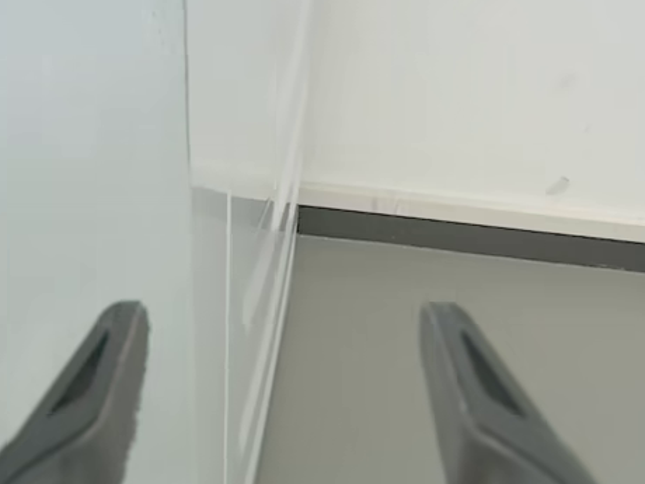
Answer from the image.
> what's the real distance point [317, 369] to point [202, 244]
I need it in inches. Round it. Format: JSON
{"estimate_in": 21}
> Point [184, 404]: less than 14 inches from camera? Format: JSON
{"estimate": true}
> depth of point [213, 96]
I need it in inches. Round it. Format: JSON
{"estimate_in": 8}
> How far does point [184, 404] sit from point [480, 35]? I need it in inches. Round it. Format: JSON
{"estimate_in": 25}
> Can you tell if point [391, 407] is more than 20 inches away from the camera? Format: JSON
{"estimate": true}
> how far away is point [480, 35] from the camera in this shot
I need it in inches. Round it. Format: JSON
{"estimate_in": 29}
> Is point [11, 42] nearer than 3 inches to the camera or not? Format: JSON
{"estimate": false}
